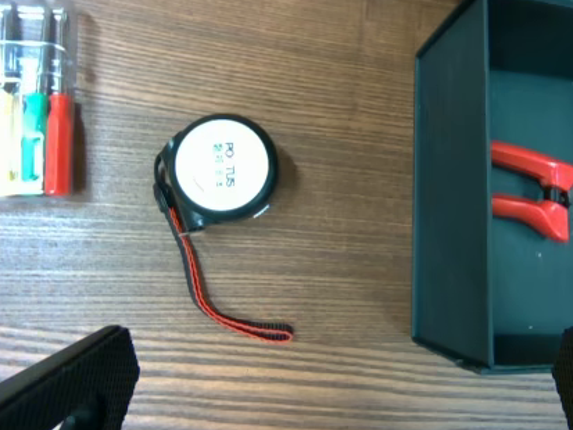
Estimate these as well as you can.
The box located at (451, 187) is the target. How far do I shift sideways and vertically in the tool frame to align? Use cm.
right: 5.4 / down: 3.0
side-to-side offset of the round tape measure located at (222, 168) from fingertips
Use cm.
left: 6.0
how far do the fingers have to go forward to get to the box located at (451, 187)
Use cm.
14.0
